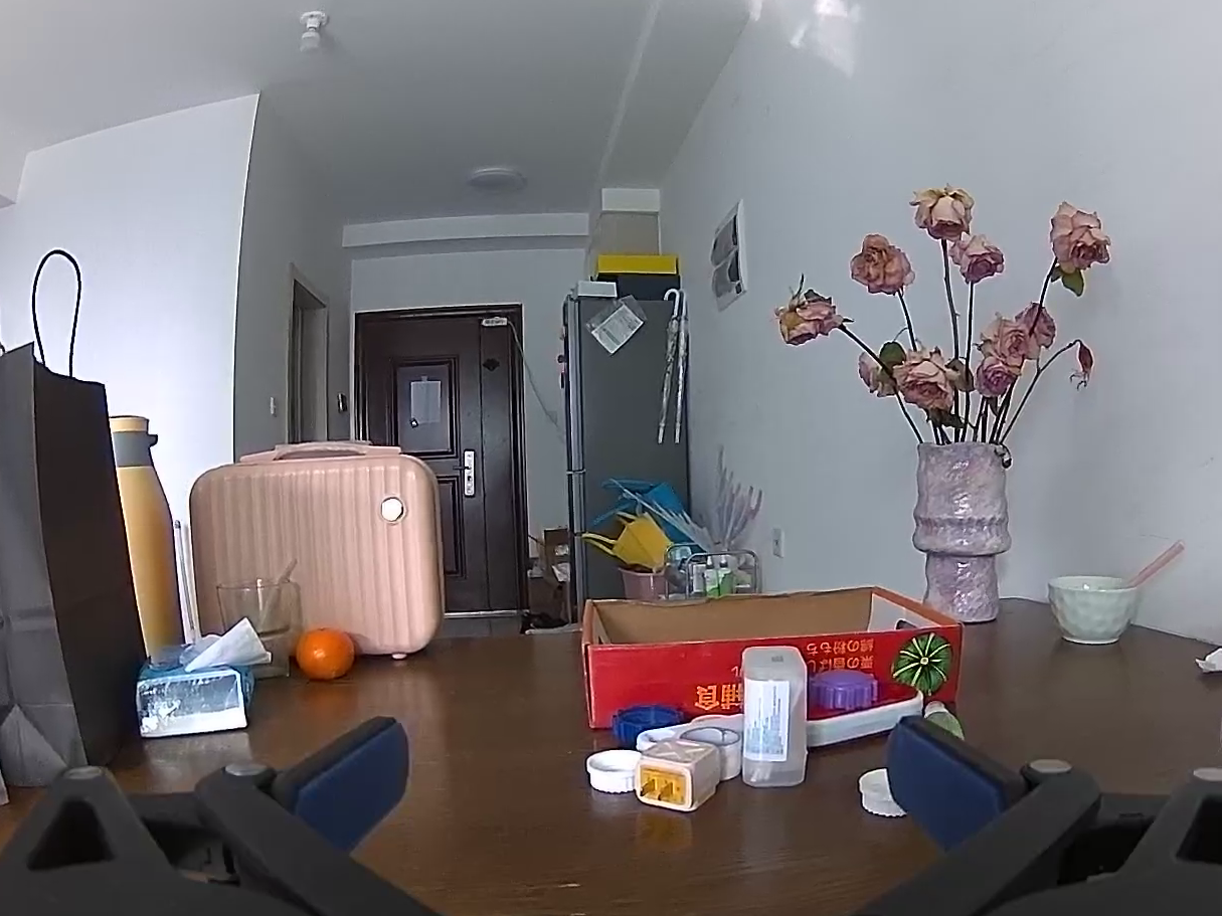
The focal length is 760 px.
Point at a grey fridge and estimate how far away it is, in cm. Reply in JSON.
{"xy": [625, 428], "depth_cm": 340.8}
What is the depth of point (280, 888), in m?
0.068
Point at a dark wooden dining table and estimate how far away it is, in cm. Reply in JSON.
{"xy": [494, 820], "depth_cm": 42.6}
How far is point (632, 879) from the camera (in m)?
0.356
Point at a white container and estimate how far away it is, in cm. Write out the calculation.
Location: (774, 717)
Edge pixels: (742, 717), (806, 717)
Size in the image = 806 - 742 = 64 px
Physical size ≈ 4.1 cm
Depth = focal length · physical size / size in the image = 760 · 4.1 / 64 = 48.7 cm
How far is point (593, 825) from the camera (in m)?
0.423
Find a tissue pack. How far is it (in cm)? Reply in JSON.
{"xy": [191, 695], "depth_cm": 54.1}
